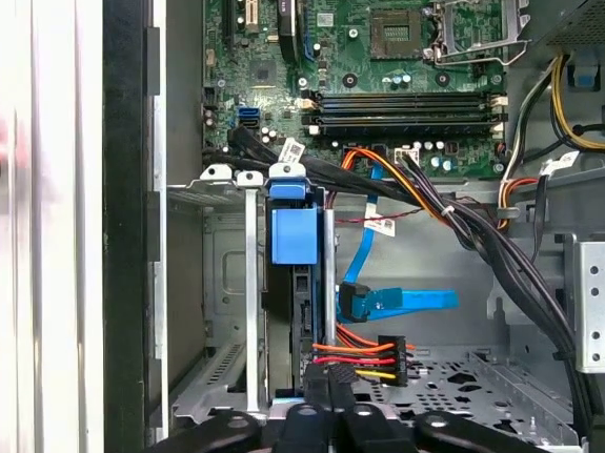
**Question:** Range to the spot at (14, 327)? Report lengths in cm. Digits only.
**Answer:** 36.8

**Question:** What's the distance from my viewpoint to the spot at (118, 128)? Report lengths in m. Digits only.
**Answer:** 0.185

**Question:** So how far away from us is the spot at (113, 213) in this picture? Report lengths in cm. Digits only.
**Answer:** 18.5

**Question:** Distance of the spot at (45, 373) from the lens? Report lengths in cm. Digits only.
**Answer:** 36.8

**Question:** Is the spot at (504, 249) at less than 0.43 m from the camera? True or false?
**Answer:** True

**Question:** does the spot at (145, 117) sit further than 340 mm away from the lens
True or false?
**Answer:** False

